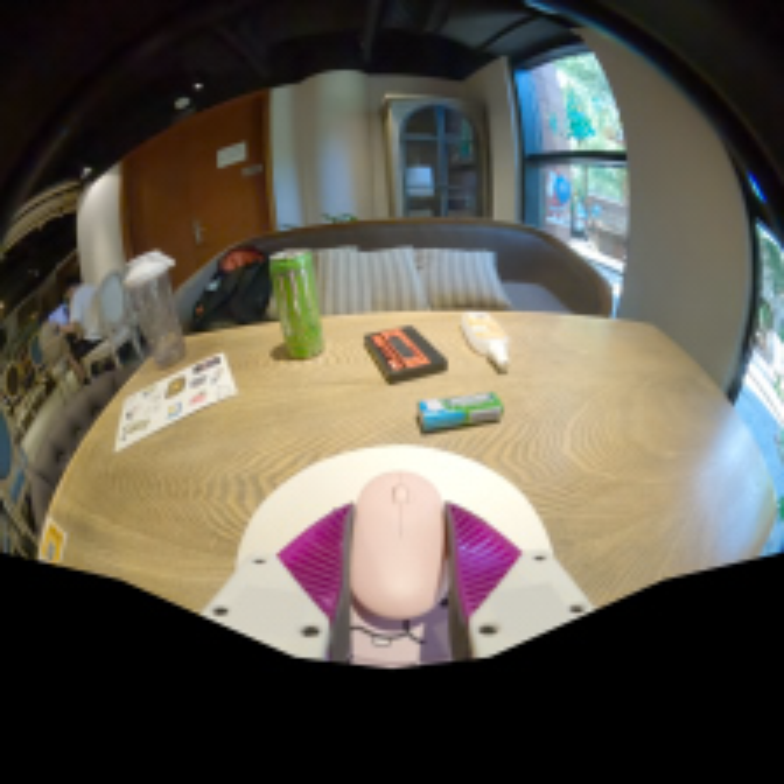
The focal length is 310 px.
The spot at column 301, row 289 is 10.1 cm above the table.
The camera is 21.0 cm above the table.
